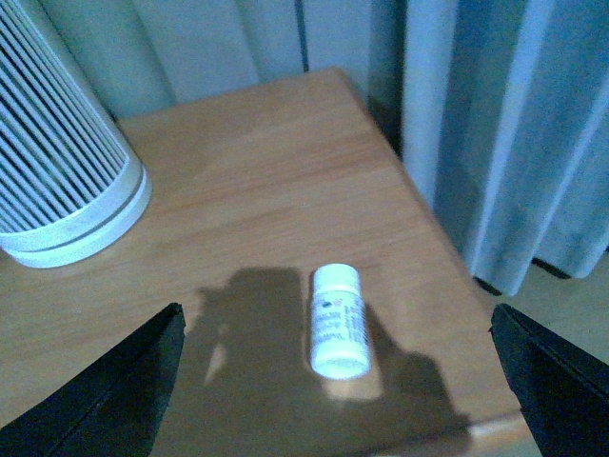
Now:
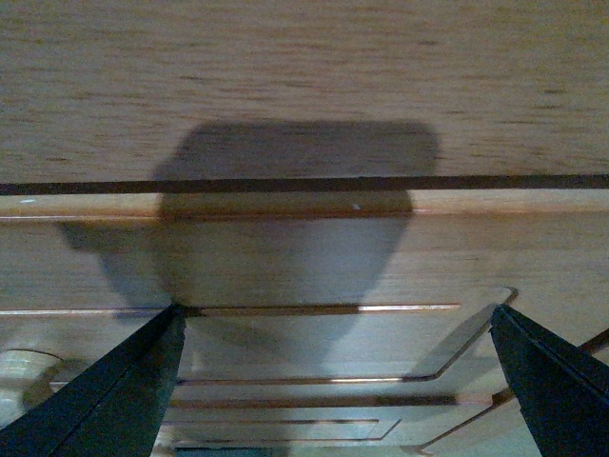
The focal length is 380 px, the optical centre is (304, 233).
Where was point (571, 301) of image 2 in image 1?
out of view
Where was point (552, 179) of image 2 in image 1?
out of view
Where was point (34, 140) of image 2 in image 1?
out of view
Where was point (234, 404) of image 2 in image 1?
out of view
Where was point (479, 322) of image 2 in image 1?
out of view
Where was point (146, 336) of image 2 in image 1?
on the gripper
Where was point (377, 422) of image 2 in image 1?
out of view
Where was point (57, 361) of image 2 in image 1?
out of view
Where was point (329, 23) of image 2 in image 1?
out of view
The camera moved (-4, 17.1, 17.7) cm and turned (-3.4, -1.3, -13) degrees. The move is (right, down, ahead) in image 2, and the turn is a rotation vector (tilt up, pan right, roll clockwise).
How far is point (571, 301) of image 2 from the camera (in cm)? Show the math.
In image 1: out of view, so can't triangulate
Depth by eye ~ 9.7 cm
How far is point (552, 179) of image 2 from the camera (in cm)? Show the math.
In image 1: out of view, so can't triangulate
Depth by eye ~ 6.7 cm
